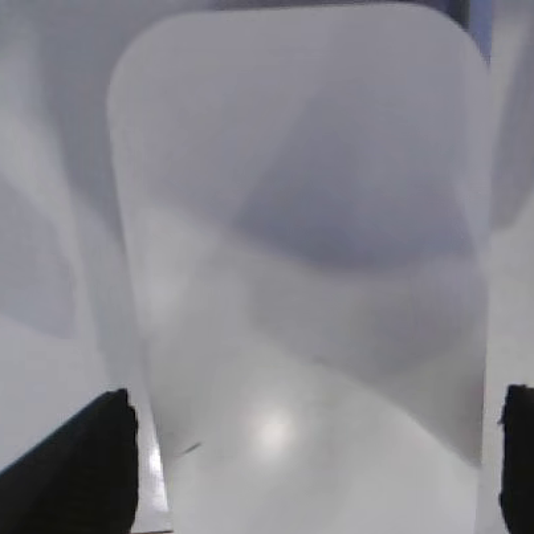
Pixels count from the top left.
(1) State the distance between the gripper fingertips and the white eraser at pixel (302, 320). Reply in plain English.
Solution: Straight-line range from the fingertips to the white eraser at pixel (302, 320): 2 cm.
